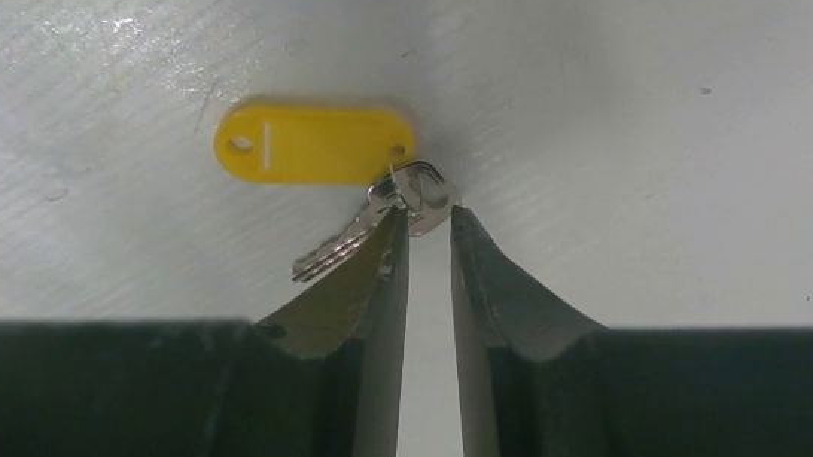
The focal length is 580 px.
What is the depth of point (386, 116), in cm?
14.5
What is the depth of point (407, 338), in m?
0.187
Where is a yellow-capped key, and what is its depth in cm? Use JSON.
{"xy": [268, 142], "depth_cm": 14.2}
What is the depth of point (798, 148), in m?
0.179
